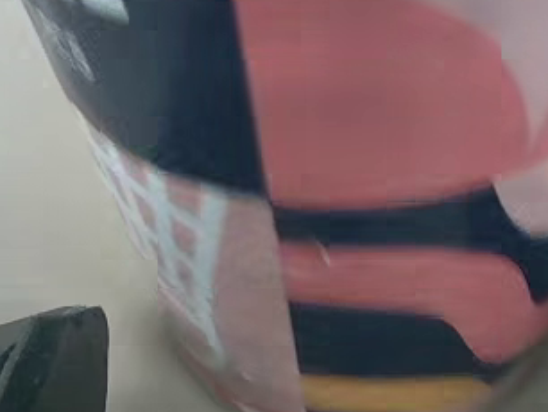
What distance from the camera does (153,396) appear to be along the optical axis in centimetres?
9.9

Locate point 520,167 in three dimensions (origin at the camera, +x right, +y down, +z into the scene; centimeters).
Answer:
(2.2, -0.3, 6.3)

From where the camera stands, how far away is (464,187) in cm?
6.1

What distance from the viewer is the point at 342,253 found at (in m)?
0.063

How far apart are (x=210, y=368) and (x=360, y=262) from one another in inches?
1.31

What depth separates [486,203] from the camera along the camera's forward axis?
0.063 m

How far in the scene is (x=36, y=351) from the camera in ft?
0.238

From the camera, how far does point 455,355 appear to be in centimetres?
7.9

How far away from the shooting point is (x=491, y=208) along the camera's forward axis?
64mm

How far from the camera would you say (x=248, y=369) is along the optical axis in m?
0.082

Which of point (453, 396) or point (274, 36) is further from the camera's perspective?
point (453, 396)

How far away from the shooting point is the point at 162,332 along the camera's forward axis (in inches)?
4.12

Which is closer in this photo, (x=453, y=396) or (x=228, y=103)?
(x=228, y=103)

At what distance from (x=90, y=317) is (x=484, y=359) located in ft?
0.158

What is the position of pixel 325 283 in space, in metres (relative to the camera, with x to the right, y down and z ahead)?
(0.005, 0.008, 0.066)

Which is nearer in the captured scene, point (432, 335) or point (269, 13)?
point (269, 13)

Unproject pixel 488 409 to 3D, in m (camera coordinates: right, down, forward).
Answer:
(0.030, 0.028, 0.095)

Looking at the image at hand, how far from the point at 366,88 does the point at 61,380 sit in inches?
1.82

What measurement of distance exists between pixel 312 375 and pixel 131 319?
0.037 metres

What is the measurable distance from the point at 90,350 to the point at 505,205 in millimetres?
51
